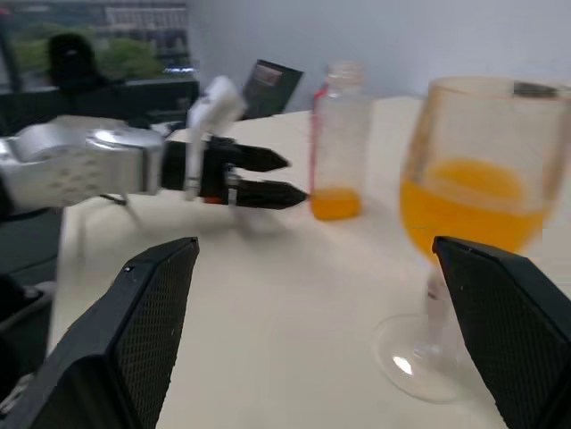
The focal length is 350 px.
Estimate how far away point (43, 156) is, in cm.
28.5
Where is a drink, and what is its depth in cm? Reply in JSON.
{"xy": [473, 200], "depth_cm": 15.5}
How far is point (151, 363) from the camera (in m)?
0.07
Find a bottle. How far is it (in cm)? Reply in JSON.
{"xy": [342, 109], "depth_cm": 36.1}
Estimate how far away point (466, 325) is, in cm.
8.6
